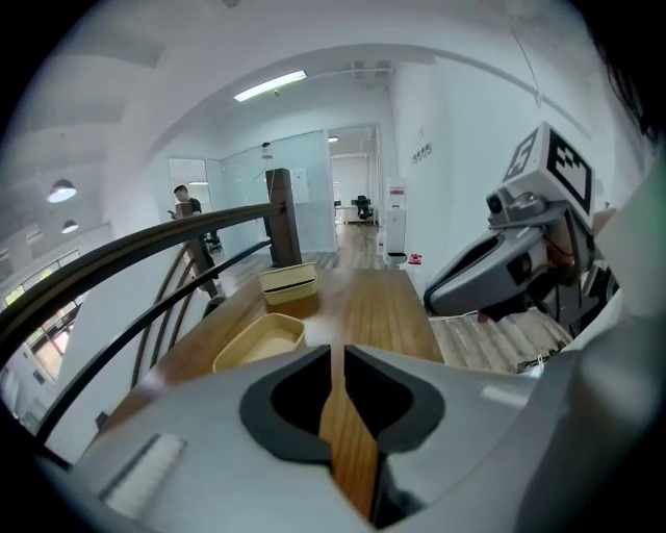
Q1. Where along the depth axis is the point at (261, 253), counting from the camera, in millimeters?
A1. Somewhere near 3394 millimeters.

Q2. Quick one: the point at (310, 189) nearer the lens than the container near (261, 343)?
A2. no

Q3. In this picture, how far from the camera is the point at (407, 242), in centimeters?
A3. Somewhere near 205.4 centimeters.

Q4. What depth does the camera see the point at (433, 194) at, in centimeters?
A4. Maybe 114.5 centimeters.

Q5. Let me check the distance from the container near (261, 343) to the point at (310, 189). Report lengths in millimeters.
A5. roughly 2858 millimeters

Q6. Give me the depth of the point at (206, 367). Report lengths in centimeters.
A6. About 22.5 centimeters.

